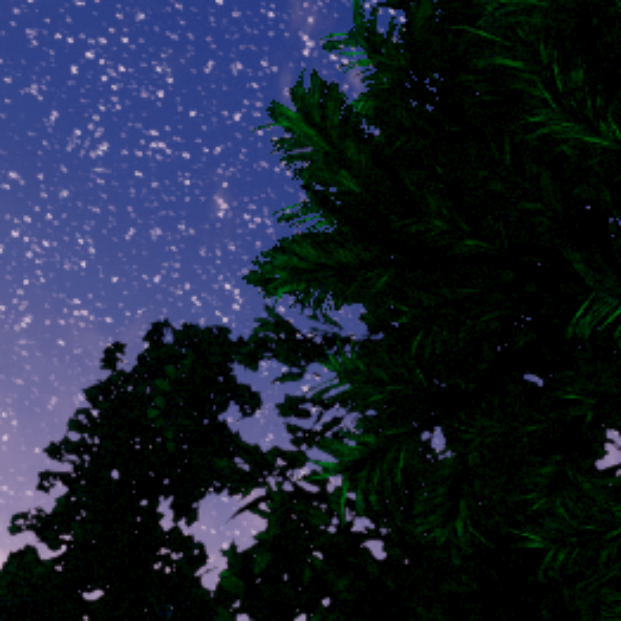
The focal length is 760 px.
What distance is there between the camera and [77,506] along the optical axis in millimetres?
42834

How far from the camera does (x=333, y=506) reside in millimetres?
7677

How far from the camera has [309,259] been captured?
9.57ft

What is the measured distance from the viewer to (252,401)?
51786 millimetres

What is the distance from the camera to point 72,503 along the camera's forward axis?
42729mm

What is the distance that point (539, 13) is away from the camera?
253 centimetres

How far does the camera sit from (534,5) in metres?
2.52

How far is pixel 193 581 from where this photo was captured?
39.6 m

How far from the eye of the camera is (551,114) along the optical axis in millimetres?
1916
